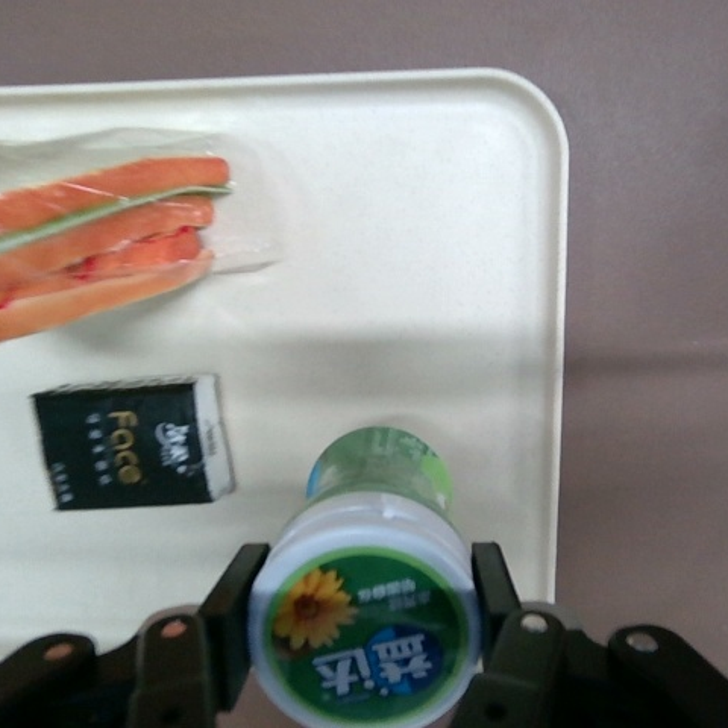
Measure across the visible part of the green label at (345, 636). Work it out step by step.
True span ≈ 4.5 cm
Opposite edges: (264, 636), (467, 636)
Span in the image = 467 - 264 = 203 px
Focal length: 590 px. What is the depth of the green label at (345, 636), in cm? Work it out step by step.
Distance = focal length · true span / span in the image = 590 · 4.5 / 203 = 13.1 cm
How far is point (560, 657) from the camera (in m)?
0.096
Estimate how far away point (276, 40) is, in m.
0.237
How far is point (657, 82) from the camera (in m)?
0.232
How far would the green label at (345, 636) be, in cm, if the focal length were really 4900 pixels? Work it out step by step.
Distance = focal length · true span / span in the image = 4900 · 4.5 / 203 = 108.6 cm
